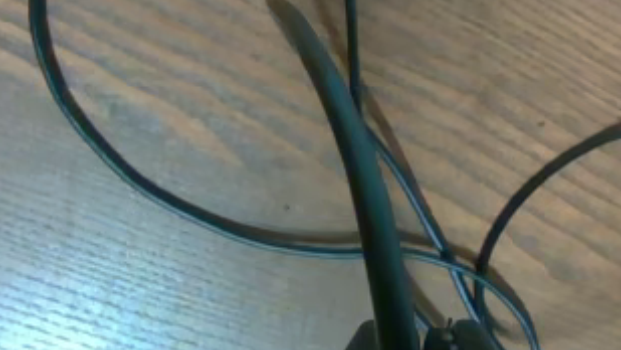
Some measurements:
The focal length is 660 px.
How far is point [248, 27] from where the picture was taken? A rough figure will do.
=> 29 centimetres.
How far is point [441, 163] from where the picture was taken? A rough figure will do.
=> 31 centimetres.
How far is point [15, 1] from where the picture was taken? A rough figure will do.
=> 28 centimetres.
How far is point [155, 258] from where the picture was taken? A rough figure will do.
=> 30 centimetres.
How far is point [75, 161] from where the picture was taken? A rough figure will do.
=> 29 centimetres.
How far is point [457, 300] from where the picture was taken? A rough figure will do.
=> 32 centimetres.
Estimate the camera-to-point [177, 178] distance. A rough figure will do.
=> 30 centimetres.
